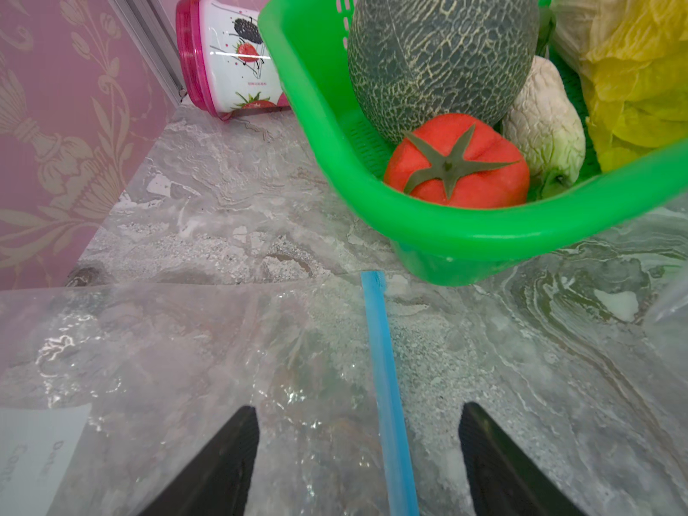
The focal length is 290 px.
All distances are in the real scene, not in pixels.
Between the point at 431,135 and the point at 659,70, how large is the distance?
14.3cm

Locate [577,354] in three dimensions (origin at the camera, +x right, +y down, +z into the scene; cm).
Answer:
(12.4, 4.8, 14.7)

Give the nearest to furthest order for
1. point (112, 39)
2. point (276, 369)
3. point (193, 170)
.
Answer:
point (276, 369), point (193, 170), point (112, 39)

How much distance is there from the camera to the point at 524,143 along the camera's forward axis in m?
0.176

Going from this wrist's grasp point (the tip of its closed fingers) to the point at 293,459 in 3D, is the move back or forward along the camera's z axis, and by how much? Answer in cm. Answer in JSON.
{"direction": "forward", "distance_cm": 4.9}

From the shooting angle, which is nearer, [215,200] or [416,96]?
[416,96]

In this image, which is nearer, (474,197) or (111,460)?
(474,197)

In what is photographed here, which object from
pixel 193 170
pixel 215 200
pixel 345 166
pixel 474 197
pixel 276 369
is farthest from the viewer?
pixel 193 170

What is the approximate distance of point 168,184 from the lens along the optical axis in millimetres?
276

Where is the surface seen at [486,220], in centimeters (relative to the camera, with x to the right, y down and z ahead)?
(4.2, -1.1, 8.3)

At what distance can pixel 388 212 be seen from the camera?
0.092 metres

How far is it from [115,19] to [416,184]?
1.442 ft

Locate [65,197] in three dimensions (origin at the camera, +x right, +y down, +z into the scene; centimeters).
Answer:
(-27.5, -5.6, 30.1)

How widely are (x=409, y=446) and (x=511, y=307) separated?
9.2 cm

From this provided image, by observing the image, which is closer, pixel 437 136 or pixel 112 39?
pixel 437 136

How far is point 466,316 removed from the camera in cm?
16.7

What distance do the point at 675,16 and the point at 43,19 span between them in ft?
1.616

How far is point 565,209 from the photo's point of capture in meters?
0.081

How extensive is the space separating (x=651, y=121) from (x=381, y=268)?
0.193 metres

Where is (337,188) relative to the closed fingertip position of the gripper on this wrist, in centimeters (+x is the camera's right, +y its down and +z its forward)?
(-0.8, -7.2, 0.8)

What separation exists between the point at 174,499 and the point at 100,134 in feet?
1.315

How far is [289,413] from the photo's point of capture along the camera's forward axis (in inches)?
6.16

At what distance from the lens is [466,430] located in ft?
0.296

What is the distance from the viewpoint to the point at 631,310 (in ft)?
0.502

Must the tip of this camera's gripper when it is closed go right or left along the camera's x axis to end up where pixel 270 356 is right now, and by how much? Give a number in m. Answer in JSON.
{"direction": "left", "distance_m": 0.048}

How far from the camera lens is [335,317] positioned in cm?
18.0

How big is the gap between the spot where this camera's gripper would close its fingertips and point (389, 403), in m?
0.058
